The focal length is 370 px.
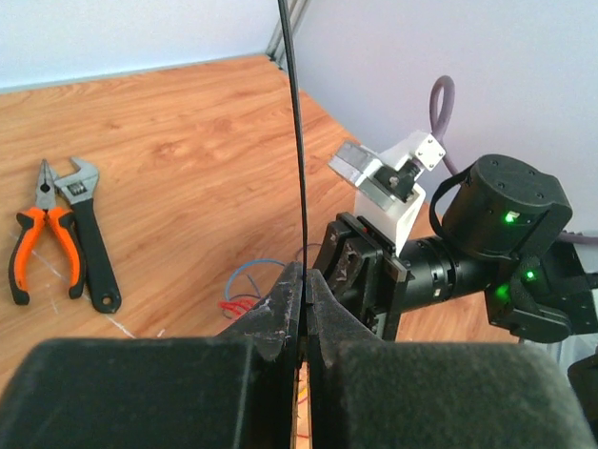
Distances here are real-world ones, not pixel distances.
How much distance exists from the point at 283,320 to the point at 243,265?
1.186ft

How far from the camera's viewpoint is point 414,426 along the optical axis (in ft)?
0.10

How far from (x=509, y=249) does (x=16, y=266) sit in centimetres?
40.3

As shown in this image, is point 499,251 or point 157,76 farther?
point 157,76

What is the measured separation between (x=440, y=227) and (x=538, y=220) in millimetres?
70

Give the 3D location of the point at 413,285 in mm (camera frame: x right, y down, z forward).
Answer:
(85, 45, 272)

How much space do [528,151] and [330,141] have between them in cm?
34.4

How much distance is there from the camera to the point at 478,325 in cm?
56.0

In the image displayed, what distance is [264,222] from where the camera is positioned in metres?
0.50

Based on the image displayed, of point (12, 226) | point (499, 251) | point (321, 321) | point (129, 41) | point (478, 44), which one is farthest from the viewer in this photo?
point (478, 44)

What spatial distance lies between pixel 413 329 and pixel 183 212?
1.110ft

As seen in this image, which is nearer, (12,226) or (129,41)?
(12,226)

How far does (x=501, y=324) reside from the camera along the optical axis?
29.7cm

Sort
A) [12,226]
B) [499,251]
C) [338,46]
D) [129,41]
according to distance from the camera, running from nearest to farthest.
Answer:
[499,251], [12,226], [129,41], [338,46]

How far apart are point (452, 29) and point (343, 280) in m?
0.57

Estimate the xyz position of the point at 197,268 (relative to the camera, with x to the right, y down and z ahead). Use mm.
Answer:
(-113, 49, 417)

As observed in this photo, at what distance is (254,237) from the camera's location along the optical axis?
478 millimetres

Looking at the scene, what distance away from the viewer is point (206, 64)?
0.67 metres

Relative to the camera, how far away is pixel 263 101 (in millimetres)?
676

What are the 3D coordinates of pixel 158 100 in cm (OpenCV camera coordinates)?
(-21.0, -18.5, 55.6)

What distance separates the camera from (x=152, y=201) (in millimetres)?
445

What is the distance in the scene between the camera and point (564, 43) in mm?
551

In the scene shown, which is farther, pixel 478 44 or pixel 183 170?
pixel 478 44
